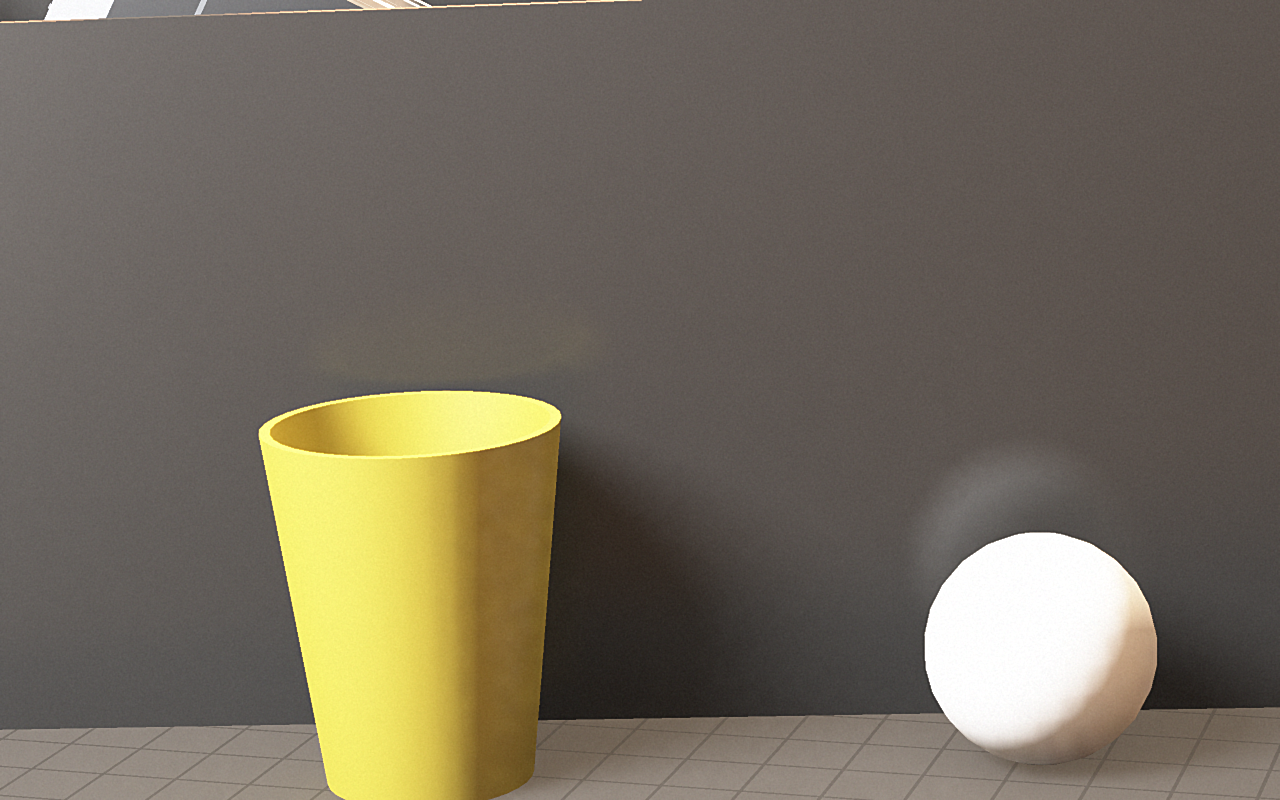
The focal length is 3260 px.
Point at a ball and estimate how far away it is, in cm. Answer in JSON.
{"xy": [1041, 649], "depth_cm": 90.8}
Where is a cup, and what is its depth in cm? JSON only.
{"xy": [419, 584], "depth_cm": 90.6}
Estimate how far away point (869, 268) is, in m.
0.966
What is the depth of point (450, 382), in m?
0.983
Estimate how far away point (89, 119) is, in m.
0.974
